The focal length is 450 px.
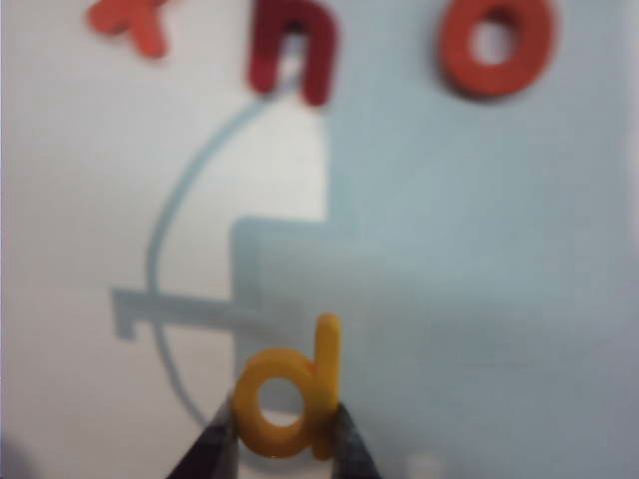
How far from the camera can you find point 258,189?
124 mm

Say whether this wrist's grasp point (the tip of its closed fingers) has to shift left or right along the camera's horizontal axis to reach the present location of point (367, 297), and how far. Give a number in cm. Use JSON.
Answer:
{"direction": "right", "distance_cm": 2.1}

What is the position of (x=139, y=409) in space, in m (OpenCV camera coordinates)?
(-0.064, 0.059, 0.157)

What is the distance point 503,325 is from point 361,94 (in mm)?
71

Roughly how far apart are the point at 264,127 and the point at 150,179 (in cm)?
3.8

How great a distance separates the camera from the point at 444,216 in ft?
0.38

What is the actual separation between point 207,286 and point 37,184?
60 millimetres

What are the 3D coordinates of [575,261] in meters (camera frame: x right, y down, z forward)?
(0.062, 0.006, 0.113)

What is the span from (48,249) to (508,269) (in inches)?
5.42

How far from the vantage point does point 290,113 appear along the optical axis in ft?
0.38

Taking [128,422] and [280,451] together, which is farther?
[128,422]

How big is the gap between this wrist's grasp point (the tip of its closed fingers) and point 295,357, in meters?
0.01

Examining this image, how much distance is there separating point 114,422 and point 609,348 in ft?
0.52

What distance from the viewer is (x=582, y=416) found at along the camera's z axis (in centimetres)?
12.5

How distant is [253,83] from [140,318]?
0.273 ft

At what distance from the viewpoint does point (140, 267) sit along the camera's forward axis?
140 millimetres

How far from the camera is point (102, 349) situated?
153mm

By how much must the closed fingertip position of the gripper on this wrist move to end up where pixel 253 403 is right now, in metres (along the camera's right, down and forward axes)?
(-0.007, -0.001, 0.003)

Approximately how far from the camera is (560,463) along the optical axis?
0.13 m

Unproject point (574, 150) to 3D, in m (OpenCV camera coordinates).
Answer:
(0.058, -0.020, 0.106)

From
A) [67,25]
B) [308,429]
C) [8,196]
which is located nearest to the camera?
[308,429]

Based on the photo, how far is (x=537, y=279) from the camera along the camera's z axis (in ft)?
0.38

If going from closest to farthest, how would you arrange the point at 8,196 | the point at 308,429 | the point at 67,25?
the point at 308,429 → the point at 67,25 → the point at 8,196

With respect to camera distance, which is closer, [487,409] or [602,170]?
[602,170]

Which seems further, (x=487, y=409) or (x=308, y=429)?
(x=487, y=409)

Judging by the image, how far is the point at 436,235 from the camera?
11.8 cm

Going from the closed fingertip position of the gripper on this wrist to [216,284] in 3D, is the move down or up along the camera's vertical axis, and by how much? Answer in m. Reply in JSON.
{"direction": "up", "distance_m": 0.023}
